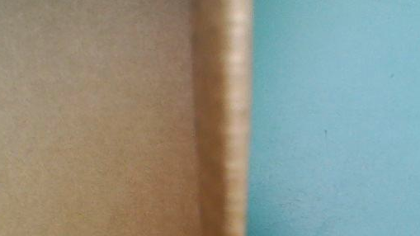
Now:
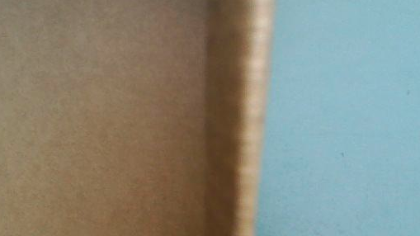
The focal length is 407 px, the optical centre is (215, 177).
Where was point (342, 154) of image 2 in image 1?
[327, 130]
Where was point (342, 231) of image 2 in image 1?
[322, 198]
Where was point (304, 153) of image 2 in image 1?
[294, 129]
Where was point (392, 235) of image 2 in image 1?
[367, 203]
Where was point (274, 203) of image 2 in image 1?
[263, 171]
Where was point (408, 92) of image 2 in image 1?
[394, 76]
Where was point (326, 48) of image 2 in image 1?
[321, 36]
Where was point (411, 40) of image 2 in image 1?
[402, 28]
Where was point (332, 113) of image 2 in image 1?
[322, 94]
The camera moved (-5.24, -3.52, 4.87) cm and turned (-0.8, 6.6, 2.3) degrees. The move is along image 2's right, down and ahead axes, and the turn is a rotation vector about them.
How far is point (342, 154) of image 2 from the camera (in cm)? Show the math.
In image 1: (327, 130)
Lens distortion: small
With the camera's turn undone = (327, 130) rotated by (0.8, -6.6, -2.3) degrees = (276, 122)
Parallax in x = 276 − 342 = -66 px
Pixels from centre = 276 − 215 = 61 px
Depth = (focal length × move right − pixels from centre × move ahead) ÷ parallax = (407 × (-5.24) − 61 × 4.87) ÷ (-66) = (-2132.68 − 297.07) ÷ (-66) = -2429.75 ÷ (-66) = 36.8 cm
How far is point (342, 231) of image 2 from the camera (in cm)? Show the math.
In image 1: (322, 198)
Lens distortion: small
With the camera's turn undone = (322, 198) rotated by (0.8, -6.6, -2.3) degrees = (274, 189)
Parallax in x = 274 − 342 = -68 px
Pixels from centre = 274 − 215 = 59 px
Depth = (focal length × move right − pixels from centre × move ahead) ÷ parallax = (407 × (-5.24) − 59 × 4.87) ÷ (-68) = (-2132.68 − 287.33) ÷ (-68) = -2420.01 ÷ (-68) = 35.6 cm
